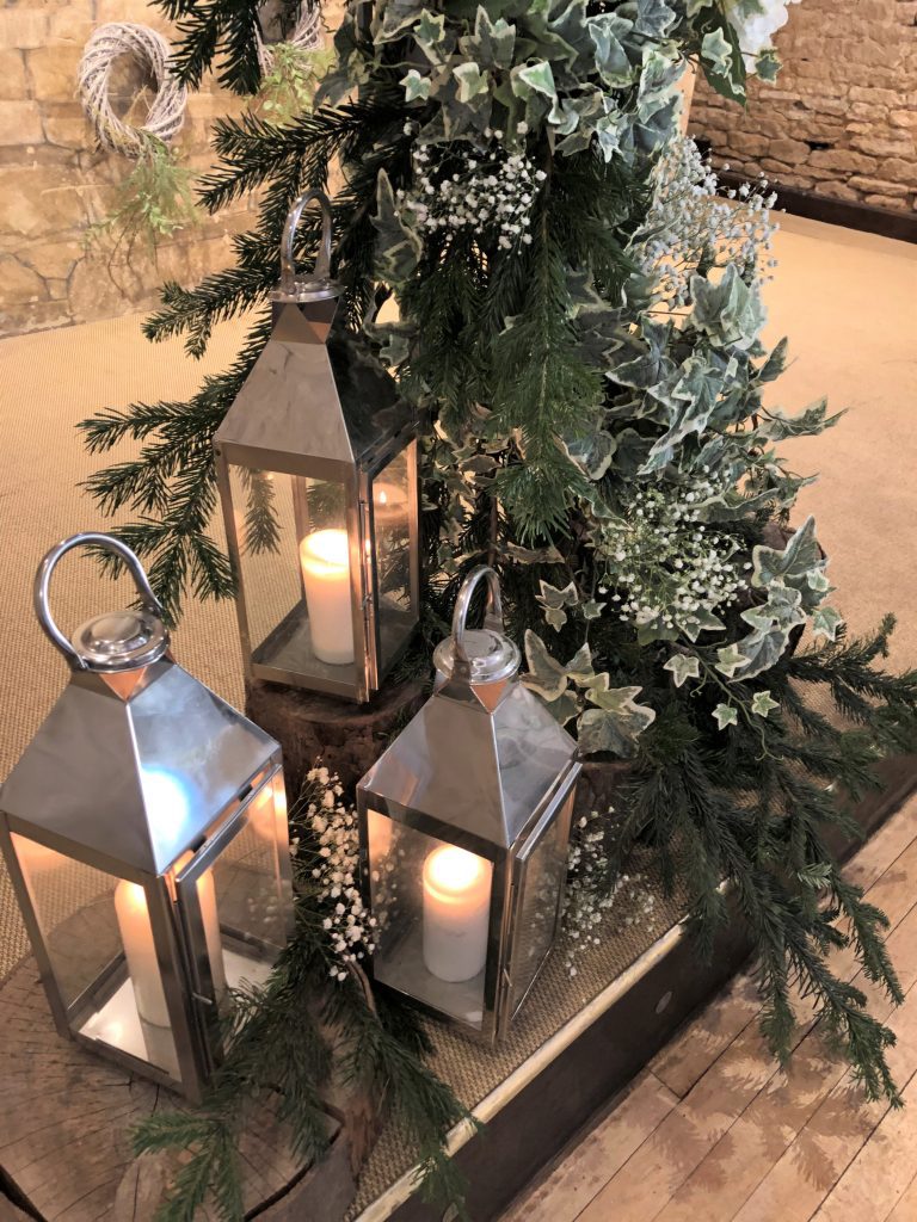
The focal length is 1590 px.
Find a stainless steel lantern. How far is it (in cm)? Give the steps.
Pixel: (320, 497)
Opposite edges: (302, 196), (332, 695)
Size in the image = sqrt((332 - 302)^2 + (695 - 196)^2) = 500 px
True size ≈ 46.4 cm
Depth = focal length * true size / size in the image = 1590 * 46.4 / 500 = 147.6 cm
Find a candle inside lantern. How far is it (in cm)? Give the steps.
Pixel: (455, 913)
Opposite edges: (455, 846), (455, 981)
Size in the image = 981 - 846 = 135 px
True size ≈ 12.1 cm
Depth = focal length * true size / size in the image = 1590 * 12.1 / 135 = 142.5 cm
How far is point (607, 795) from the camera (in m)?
1.635
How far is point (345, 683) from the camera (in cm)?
155.3
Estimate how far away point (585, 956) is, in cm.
157.5
